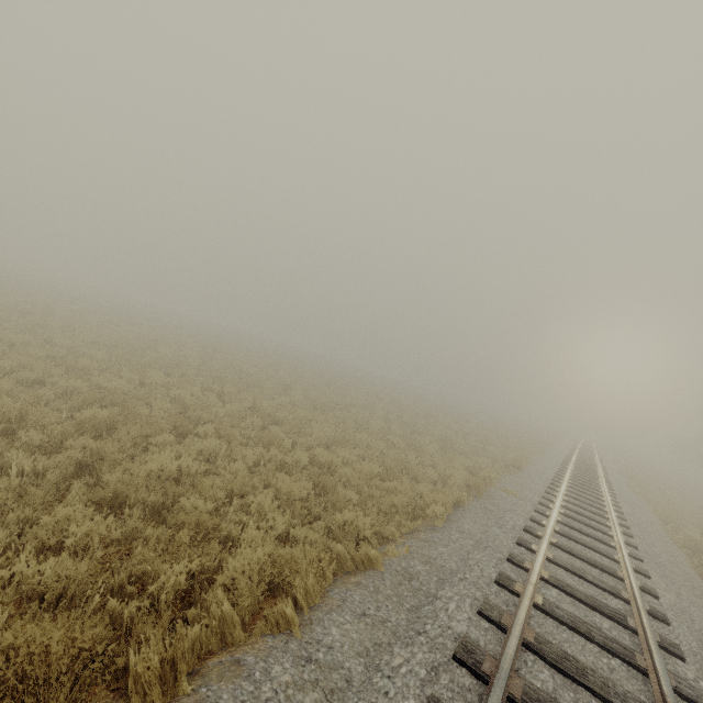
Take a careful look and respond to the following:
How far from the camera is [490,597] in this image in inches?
204

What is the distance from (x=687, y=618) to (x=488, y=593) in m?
4.73

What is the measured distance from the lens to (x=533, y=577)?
5.68 metres

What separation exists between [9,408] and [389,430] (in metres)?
12.9

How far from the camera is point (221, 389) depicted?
46.3 feet

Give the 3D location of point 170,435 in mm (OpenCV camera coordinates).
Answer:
(-4046, 1882, 7871)

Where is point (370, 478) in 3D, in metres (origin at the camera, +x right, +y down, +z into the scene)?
(0.54, 3.53, 9.79)

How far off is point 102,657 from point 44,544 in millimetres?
2138

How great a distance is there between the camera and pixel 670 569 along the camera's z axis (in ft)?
30.4

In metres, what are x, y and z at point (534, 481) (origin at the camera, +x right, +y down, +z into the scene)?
(7.56, 5.38, 14.52)

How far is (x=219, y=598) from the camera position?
160 inches

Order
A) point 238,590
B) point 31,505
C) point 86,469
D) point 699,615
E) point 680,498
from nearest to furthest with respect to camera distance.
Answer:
point 238,590, point 31,505, point 86,469, point 699,615, point 680,498

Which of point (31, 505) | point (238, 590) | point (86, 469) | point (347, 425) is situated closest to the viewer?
point (238, 590)

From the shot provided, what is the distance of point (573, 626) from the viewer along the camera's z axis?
197 inches

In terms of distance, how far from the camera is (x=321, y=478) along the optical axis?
801 cm

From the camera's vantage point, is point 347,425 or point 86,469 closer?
point 86,469

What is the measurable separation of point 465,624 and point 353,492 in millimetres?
3868

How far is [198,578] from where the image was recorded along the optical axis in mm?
4418

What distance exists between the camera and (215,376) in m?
15.9

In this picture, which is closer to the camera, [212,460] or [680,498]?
[212,460]

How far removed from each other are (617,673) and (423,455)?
9583 mm
